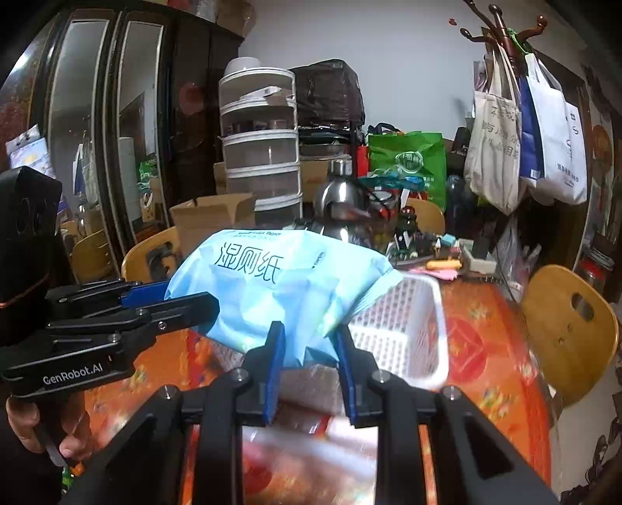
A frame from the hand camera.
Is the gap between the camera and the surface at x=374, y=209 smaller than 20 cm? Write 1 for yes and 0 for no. 0
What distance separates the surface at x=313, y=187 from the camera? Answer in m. Approximately 1.045 m.
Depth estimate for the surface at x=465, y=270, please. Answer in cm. Approximately 55.7 cm.
